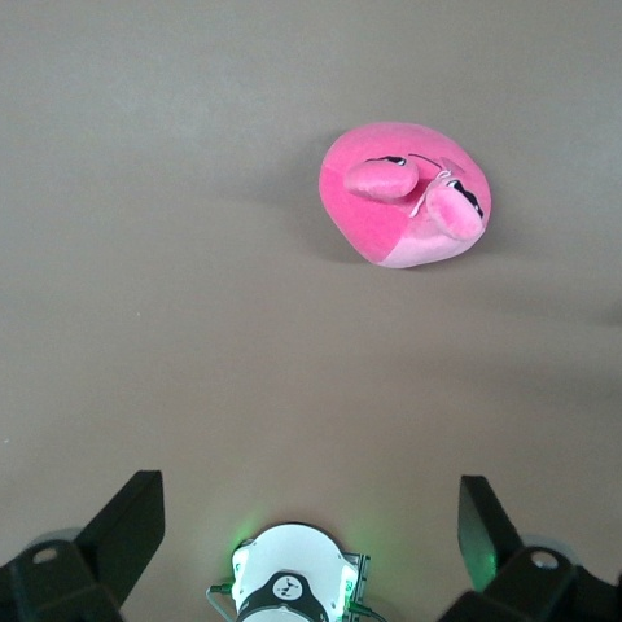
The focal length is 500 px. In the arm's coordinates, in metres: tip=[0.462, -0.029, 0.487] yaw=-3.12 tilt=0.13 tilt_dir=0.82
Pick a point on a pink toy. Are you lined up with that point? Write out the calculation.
Pink toy: at (404, 193)
Where the gripper would land: (367, 300)
Offset right in the image ≈ 0.039 m
Offset up in the image ≈ 0.116 m
Image right, in the arm's axes = (cos(yaw), sin(yaw)) = (cos(-3.12), sin(-3.12)) = (-1.000, -0.022)
Image up, in the arm's axes = (-sin(yaw), cos(yaw)) = (0.022, -1.000)
Move = offset right · image right + offset up · image up = 0.039 · (-1.000, -0.022) + 0.116 · (0.022, -1.000) = (-0.036, -0.117) m
Target = tip + move = (0.462, -0.029) + (-0.036, -0.117) = (0.426, -0.146) m
Length of the move = √((-0.036)² + (-0.117)²) = 0.122 m
Lined up (within 0.02 m)? 0.122 ≥ 0.02, so no
